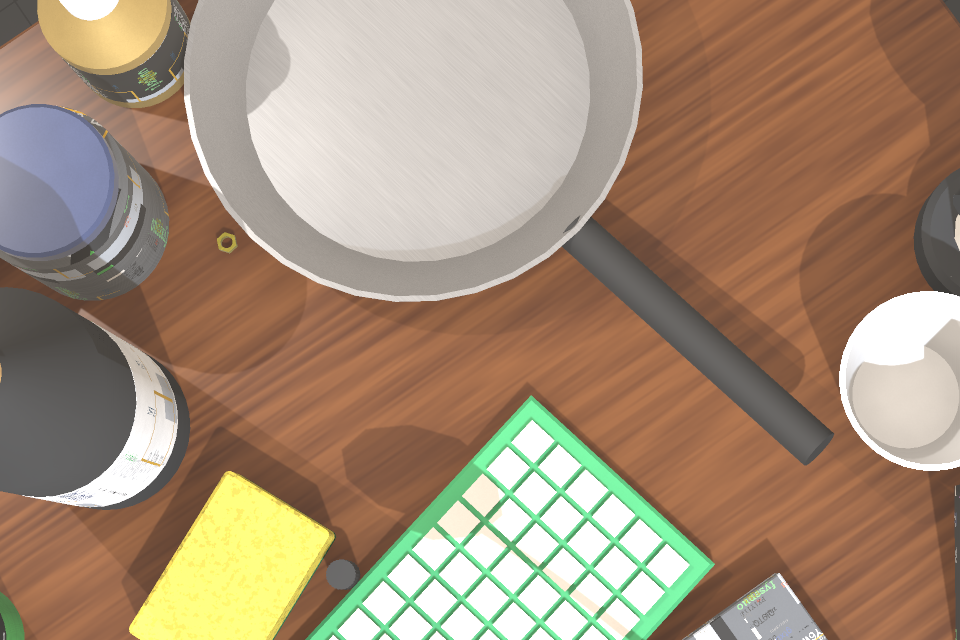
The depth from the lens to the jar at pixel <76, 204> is 43.3 inches.
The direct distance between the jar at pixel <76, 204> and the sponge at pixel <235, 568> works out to 8.3 inches.
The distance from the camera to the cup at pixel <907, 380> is 47.8 inches.
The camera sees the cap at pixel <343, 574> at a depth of 46.8 inches.
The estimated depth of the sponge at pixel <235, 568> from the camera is 46.4 inches.
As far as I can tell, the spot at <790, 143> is 48.6 inches from the camera.
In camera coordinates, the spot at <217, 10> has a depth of 48.0 inches.
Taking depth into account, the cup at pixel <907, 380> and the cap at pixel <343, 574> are 12.3 inches apart.
